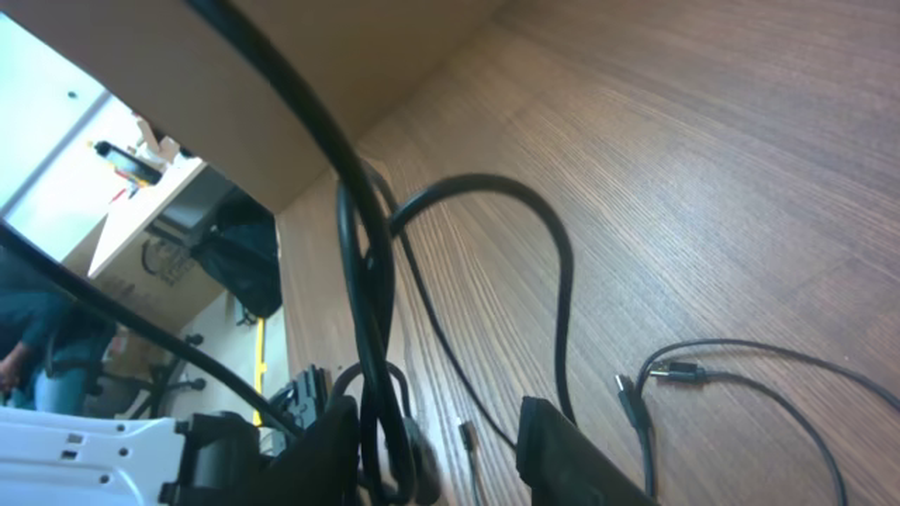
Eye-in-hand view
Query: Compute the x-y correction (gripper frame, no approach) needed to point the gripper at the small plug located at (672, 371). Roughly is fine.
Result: Right by 16 centimeters, down by 14 centimeters.
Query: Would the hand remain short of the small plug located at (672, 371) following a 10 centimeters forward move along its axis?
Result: Yes.
